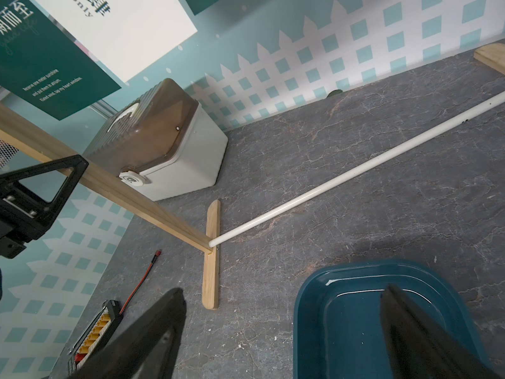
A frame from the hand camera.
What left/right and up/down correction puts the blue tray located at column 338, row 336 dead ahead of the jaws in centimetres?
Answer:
Right: 6.8 cm; down: 19.2 cm.
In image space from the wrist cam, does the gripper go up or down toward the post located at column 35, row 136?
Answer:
Up.
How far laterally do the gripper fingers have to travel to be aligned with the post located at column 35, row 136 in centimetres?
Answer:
Left: 27.8 cm.
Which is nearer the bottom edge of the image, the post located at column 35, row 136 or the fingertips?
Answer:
The fingertips.
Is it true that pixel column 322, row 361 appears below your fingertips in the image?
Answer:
Yes.
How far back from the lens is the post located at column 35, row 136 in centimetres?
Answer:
23.5 cm.
